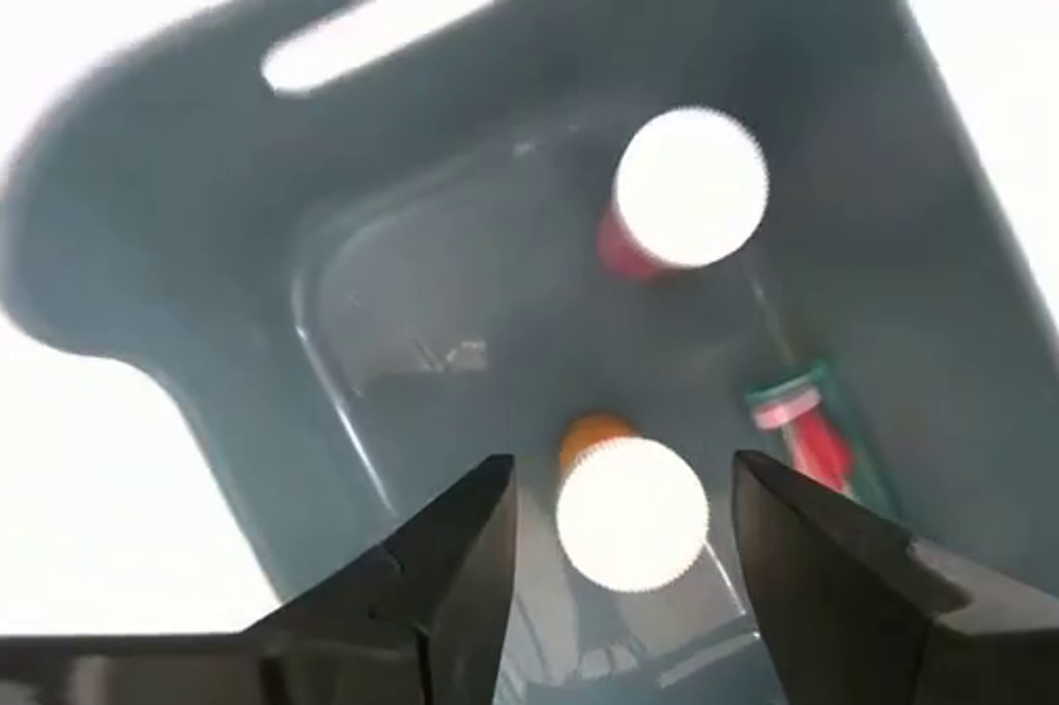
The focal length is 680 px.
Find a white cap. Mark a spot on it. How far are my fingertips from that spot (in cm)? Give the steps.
Where the fingertips would meet: at (638, 490), depth ≈ 10.9 cm
White cap: at (691, 176), depth ≈ 11.9 cm
Forward = object depth − fingertip depth = 11.9 − 10.9 = 1.0 cm
Right of the fingertips ≈ 1.0 cm
Down from the fingertips ≈ -5.3 cm
Straight-line distance = √(forward² + right² + down²) = √(1.0² + 1.0² + (-5.3)²) = 5.5 cm
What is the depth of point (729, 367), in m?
0.181
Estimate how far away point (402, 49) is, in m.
0.119
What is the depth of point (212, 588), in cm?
18.1
